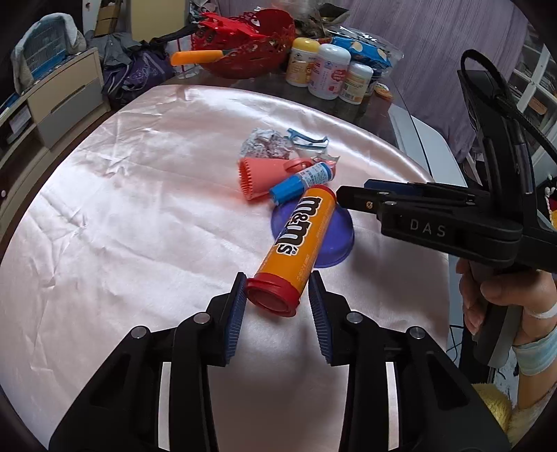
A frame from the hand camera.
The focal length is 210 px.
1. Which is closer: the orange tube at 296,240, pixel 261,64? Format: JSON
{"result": "orange tube at 296,240"}
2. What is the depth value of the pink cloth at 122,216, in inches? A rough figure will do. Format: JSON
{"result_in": 6}
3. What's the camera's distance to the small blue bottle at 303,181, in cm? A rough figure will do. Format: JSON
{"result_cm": 17}
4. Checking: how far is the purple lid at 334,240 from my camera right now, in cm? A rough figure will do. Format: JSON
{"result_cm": 17}
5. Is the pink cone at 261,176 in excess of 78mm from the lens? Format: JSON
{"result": true}
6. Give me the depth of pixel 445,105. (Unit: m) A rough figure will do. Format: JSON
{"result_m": 1.07}
